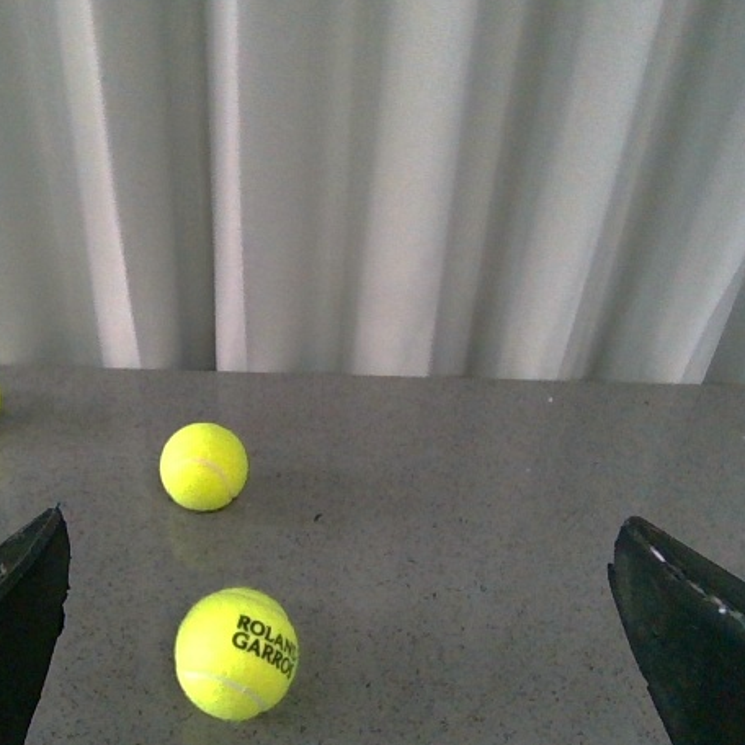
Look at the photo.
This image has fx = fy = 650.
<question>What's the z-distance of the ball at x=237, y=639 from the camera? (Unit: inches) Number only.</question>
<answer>13.1</answer>
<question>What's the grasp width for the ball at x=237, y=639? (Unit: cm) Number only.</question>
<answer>6.5</answer>
